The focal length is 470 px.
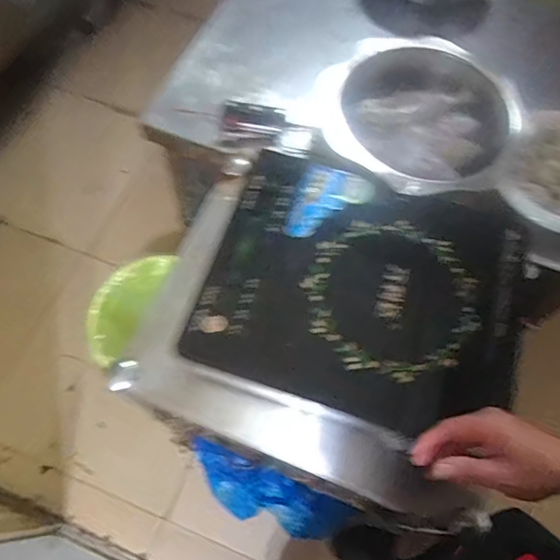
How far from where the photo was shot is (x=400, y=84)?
74.0 cm

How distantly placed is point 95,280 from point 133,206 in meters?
0.329

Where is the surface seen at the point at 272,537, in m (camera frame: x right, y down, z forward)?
(-0.020, 0.672, 1.230)

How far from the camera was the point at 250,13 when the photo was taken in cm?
85.9

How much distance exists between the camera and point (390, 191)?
2.084 feet

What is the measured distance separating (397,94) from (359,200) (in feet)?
0.759

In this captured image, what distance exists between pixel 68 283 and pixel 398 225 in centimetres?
119.1

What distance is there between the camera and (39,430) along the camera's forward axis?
1288mm

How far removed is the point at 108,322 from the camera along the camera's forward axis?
1.141 meters

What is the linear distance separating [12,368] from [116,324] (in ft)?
1.575

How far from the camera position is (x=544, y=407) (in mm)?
1506

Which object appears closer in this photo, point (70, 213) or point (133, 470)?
point (133, 470)

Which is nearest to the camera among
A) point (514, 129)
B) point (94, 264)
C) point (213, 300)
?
point (213, 300)

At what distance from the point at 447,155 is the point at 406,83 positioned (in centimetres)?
13.2

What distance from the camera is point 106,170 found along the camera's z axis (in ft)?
5.186

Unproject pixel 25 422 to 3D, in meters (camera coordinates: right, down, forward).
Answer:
(-0.706, 0.394, 1.300)

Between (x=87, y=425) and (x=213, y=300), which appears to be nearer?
(x=213, y=300)

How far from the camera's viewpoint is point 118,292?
1149 millimetres

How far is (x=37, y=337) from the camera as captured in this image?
4.662ft

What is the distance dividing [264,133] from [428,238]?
0.319m

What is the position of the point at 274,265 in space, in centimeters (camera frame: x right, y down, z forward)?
(-0.7, -1.8, 58.6)

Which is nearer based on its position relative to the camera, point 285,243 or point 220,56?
point 285,243

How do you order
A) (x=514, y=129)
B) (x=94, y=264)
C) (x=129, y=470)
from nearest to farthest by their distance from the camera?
1. (x=514, y=129)
2. (x=129, y=470)
3. (x=94, y=264)
